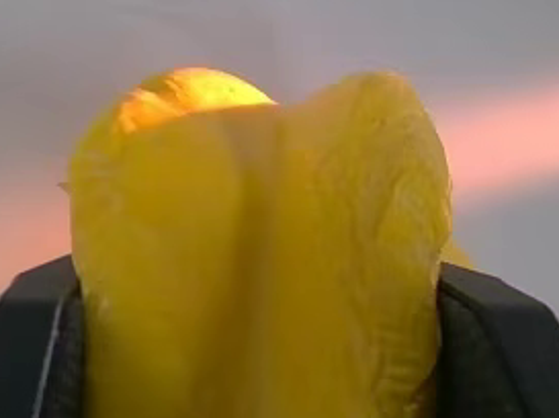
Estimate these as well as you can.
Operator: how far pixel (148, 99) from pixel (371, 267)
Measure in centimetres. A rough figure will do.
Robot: 3 centimetres
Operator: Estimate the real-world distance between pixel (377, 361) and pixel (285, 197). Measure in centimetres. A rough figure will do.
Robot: 2 centimetres
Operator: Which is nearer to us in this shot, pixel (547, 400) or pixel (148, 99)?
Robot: pixel (547, 400)
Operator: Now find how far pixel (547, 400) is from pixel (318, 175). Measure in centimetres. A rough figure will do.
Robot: 3 centimetres
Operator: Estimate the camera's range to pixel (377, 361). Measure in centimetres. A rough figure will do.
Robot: 7 centimetres
